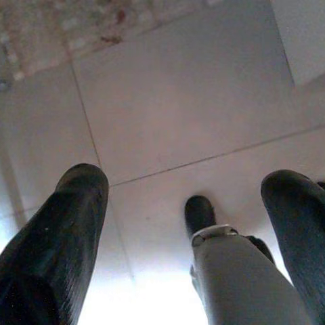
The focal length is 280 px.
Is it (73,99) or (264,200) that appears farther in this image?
(73,99)

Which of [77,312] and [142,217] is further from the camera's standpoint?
[142,217]

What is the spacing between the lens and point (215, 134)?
626 millimetres

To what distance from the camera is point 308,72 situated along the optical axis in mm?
540

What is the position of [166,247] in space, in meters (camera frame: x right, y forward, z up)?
(0.010, 0.643, -0.199)

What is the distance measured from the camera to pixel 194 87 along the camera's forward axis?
24.76 inches

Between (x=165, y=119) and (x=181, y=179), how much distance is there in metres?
0.142

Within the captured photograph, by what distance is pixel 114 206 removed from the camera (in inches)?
25.59

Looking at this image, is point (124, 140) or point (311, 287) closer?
point (311, 287)

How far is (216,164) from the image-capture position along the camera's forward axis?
24.71 inches

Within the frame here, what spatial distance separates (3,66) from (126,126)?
32.9 cm

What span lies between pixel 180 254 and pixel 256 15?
22.68 inches

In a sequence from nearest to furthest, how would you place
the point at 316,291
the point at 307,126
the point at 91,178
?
the point at 316,291
the point at 91,178
the point at 307,126

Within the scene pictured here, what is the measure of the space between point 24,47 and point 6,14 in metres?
0.089

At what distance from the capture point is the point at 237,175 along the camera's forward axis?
24.59 inches

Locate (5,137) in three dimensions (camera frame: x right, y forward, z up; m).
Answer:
(-0.378, 0.668, 0.061)

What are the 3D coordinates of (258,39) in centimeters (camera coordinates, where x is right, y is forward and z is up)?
(21.9, 61.5, 28.0)

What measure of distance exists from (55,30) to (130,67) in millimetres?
201

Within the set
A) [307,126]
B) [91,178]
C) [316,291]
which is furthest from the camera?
[307,126]

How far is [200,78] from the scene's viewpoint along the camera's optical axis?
0.628 m

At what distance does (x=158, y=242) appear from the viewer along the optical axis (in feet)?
2.114

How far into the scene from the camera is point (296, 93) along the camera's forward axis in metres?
0.612

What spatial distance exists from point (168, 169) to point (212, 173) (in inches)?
4.05
